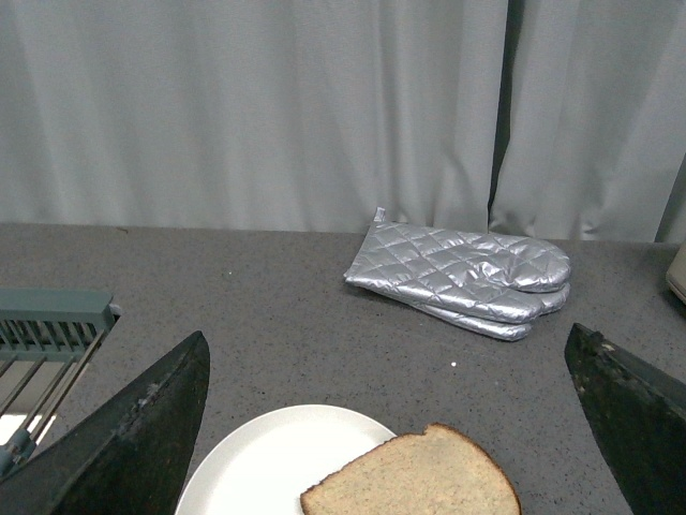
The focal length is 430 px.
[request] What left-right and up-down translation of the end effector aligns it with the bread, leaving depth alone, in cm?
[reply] right by 5.9 cm, down by 22.3 cm
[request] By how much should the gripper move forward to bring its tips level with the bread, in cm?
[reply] 11.5 cm
